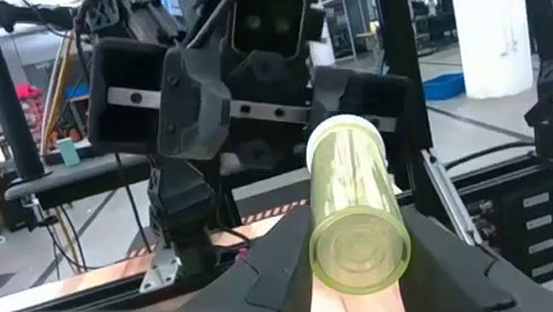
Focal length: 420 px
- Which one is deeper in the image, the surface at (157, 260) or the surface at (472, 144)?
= surface at (472, 144)
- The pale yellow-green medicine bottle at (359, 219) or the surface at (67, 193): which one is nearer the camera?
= pale yellow-green medicine bottle at (359, 219)
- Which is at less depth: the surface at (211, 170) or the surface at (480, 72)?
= surface at (211, 170)
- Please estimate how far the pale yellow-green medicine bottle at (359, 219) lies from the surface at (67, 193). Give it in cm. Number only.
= 98.4
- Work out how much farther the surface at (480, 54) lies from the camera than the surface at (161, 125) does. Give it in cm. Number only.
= 345.8
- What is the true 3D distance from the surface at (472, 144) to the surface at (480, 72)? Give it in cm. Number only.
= 101.3
